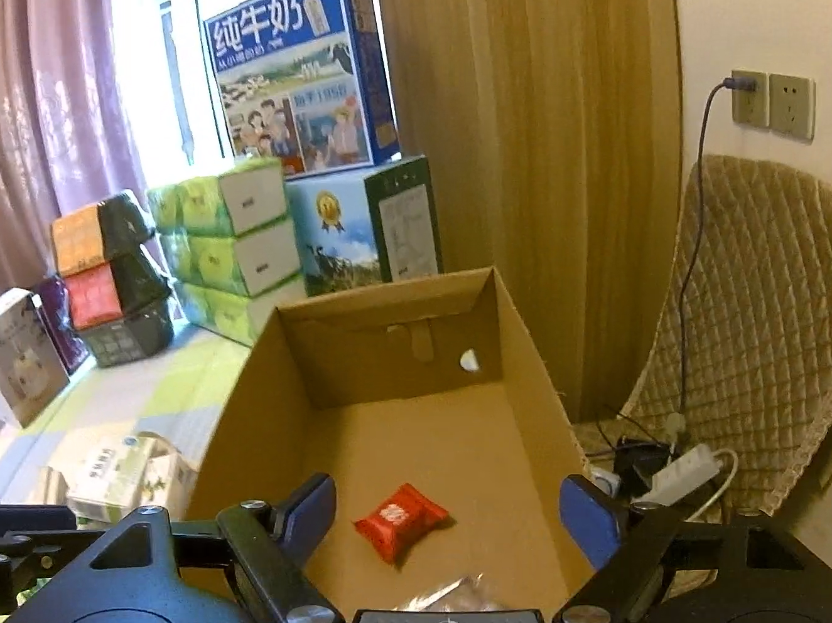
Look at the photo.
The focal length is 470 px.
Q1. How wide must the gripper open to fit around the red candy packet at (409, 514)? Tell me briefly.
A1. It's about 3.8cm across.

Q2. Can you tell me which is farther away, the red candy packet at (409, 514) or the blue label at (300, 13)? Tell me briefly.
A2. The blue label lies farther out.

